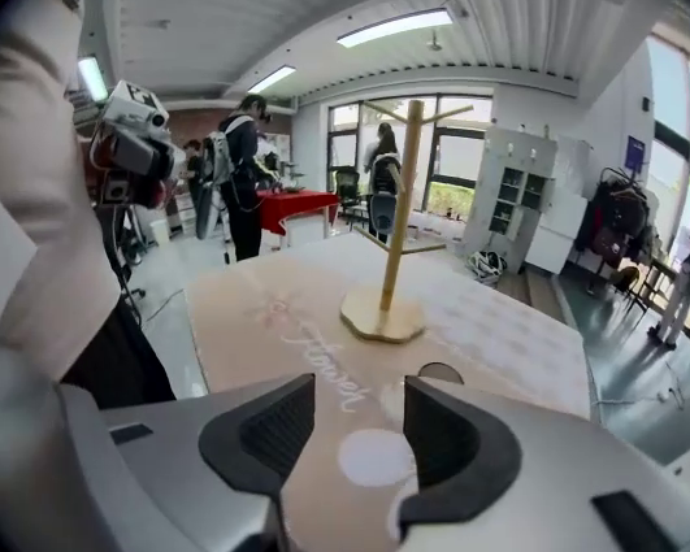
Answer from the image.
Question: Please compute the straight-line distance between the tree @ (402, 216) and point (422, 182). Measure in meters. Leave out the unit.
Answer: 3.73

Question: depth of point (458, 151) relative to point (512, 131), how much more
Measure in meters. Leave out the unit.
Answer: 1.13

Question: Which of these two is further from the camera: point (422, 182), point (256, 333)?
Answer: point (422, 182)

